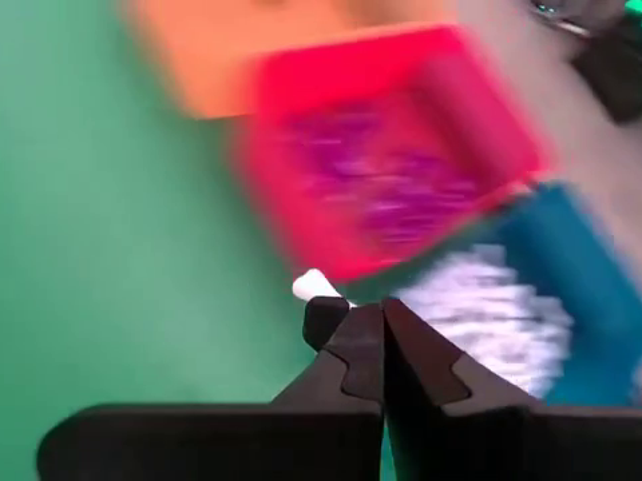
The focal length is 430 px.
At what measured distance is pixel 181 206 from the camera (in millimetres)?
273

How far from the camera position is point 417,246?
28.0 cm

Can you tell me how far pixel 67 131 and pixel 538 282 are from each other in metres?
0.340

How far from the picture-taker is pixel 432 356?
7.1 centimetres

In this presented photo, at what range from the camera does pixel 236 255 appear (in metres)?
0.272

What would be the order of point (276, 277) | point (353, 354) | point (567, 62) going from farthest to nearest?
point (567, 62), point (276, 277), point (353, 354)

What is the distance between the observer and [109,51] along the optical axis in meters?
0.304

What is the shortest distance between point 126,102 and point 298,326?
0.187 meters

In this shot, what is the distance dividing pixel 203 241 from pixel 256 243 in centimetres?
3.2

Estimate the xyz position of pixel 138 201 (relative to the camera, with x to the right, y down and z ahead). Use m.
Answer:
(-0.110, -0.024, 0.264)

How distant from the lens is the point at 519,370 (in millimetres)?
287

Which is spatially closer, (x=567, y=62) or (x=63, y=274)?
(x=63, y=274)

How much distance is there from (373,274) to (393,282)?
14mm

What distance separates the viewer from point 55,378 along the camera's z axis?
0.210 m

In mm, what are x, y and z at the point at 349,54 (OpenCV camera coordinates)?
(18, -114, 264)

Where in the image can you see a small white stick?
(313,285)

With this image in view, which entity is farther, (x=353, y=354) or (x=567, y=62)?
(x=567, y=62)

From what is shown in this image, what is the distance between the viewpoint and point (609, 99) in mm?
2186
